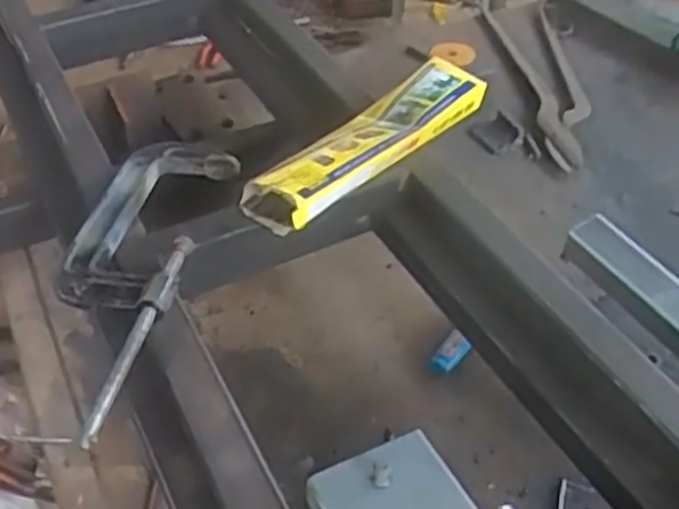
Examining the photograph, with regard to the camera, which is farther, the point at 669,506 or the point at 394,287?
the point at 394,287

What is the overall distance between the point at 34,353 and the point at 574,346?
0.540 metres

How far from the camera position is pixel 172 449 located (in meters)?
0.636

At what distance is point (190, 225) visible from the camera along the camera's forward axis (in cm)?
77.9

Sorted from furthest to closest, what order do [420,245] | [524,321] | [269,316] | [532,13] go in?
[532,13] > [269,316] > [420,245] > [524,321]

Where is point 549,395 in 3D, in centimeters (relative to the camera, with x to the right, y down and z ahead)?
(17.4, 11.7, 69.1)

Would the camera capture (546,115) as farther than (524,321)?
Yes

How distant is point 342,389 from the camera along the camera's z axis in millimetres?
831

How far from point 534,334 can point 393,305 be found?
8.08 inches

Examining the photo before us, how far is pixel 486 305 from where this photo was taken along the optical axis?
2.497 ft

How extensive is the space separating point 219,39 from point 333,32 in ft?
5.244

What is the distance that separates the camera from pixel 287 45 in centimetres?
106.5

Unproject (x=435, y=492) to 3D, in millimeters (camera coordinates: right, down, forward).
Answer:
(62, 155, 540)

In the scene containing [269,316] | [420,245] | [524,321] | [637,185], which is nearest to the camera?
[524,321]

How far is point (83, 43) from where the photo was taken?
1343mm

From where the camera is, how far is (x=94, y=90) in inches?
42.53

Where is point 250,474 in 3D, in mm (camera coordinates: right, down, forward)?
(-64, 159, 591)

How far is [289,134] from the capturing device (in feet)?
3.489

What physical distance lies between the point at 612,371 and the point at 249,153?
23.88 inches

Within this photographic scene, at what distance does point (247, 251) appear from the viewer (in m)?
0.788

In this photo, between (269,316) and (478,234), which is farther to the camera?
(269,316)

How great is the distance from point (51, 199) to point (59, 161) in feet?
0.146

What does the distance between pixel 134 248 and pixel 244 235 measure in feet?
0.347
